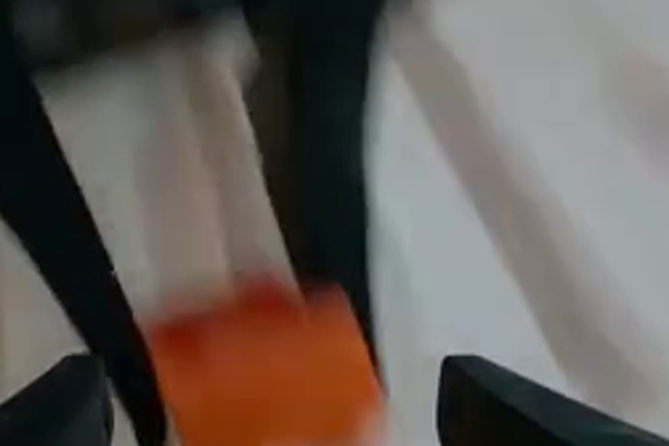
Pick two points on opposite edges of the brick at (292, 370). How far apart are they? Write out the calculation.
True span ≈ 3.2 cm
Edges: (174, 414), (363, 345)
Span in pixels = √((363 - 174)² + (414 - 345)²) = 201 px
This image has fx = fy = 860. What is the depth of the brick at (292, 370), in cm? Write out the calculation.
Depth = focal length · true span / span in pixels = 860 · 3.2 / 201 = 13.7 cm
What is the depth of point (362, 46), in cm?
14.3
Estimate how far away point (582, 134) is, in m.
0.422
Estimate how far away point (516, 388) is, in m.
0.094
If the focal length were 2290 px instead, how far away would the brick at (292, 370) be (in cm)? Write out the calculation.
Depth = focal length · true span / span in pixels = 2290 · 3.2 / 201 = 36.5 cm
